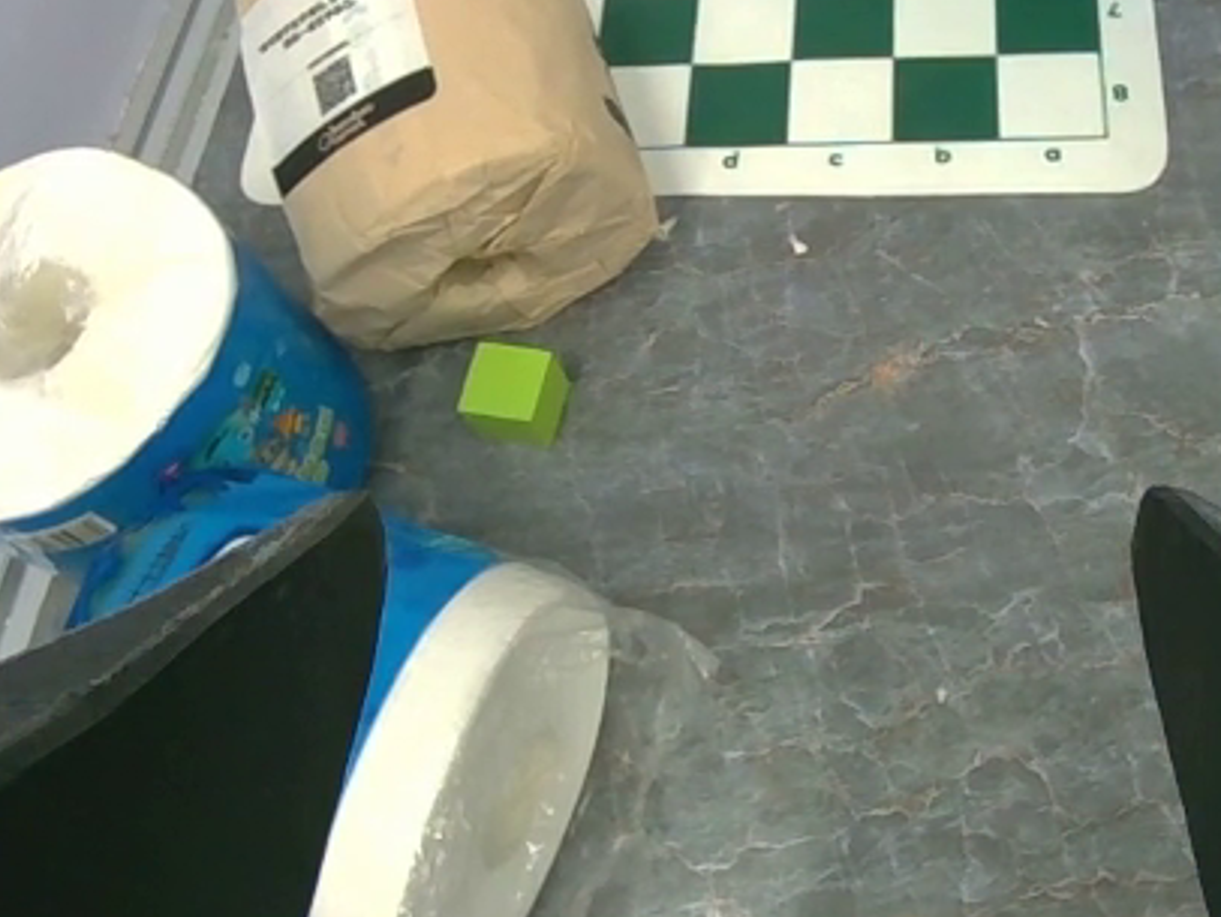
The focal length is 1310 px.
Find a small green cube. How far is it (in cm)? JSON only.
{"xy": [512, 404], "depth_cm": 40.4}
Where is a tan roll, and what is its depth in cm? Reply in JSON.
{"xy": [431, 88], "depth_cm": 36.5}
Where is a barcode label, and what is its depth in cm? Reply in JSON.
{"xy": [335, 82], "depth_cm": 37.7}
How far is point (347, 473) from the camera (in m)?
0.41
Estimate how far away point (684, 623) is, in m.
0.39
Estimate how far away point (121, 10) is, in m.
0.55
